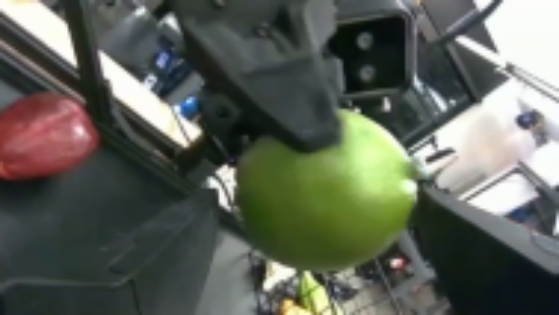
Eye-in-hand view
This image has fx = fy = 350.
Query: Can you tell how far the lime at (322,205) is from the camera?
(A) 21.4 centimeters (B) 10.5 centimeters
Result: B
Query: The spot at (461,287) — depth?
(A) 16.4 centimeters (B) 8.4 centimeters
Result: B
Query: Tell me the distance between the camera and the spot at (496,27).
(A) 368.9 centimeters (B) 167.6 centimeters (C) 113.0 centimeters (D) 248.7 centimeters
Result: A
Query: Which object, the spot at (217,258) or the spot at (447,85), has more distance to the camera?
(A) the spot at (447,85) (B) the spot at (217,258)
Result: A
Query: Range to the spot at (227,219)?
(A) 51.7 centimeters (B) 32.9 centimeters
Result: A
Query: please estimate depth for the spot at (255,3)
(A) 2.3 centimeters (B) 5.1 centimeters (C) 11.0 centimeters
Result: C
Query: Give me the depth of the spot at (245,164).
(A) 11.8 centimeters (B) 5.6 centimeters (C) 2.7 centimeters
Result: A
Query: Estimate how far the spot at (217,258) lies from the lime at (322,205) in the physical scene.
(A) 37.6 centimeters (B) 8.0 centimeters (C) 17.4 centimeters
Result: A
